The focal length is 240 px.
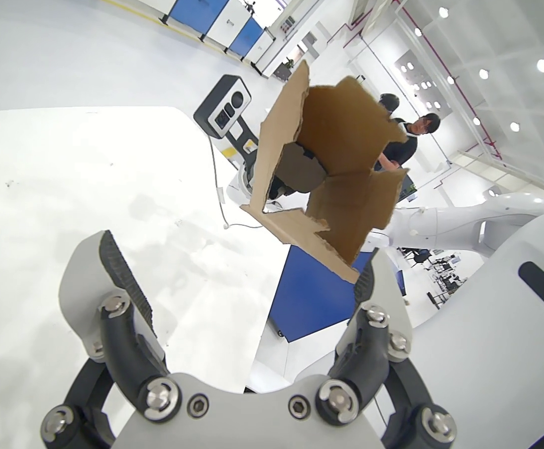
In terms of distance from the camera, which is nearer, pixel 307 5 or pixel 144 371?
pixel 144 371

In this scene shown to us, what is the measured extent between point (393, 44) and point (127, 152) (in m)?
8.543

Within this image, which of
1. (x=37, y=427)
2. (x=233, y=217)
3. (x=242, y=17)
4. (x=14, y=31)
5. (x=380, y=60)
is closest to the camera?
(x=37, y=427)

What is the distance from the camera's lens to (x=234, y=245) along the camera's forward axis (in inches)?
22.81

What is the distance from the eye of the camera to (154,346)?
0.238ft

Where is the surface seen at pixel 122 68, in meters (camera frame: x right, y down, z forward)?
(-1.357, -1.433, 2.054)

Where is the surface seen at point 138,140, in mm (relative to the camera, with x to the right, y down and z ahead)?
(-310, -196, 532)

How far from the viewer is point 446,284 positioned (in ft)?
18.900

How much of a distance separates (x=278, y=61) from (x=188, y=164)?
7.294 metres

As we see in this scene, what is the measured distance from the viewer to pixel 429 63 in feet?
21.452

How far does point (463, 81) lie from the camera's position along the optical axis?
6.385m

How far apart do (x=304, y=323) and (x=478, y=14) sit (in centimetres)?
674.3

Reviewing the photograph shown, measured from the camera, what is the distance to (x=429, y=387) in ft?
1.056

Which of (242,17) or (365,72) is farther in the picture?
(365,72)

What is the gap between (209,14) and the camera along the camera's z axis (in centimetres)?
431.7

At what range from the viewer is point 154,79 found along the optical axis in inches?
94.28

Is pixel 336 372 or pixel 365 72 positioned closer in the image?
pixel 336 372

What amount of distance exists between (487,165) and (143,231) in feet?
27.737

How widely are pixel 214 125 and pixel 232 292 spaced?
0.327 m

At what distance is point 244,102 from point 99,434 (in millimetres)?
311

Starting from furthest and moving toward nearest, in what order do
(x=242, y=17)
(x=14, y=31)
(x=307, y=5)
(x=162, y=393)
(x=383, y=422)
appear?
1. (x=307, y=5)
2. (x=242, y=17)
3. (x=14, y=31)
4. (x=383, y=422)
5. (x=162, y=393)

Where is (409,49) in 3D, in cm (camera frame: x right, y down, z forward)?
(363.7, -464.3, 661.1)

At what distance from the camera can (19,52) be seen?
1.255m
